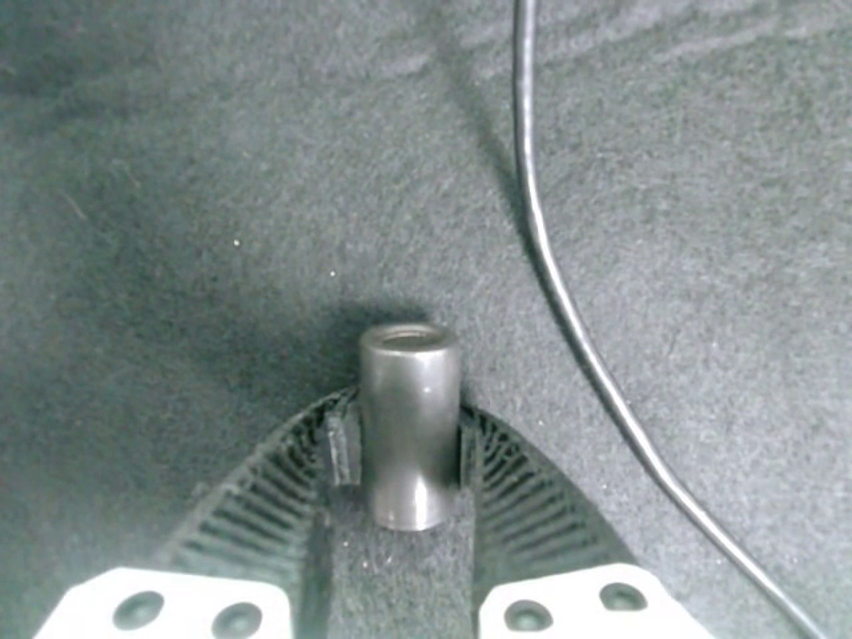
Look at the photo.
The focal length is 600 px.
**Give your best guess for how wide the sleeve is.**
1.8 centimetres.

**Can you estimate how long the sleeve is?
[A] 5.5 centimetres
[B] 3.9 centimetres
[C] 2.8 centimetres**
B

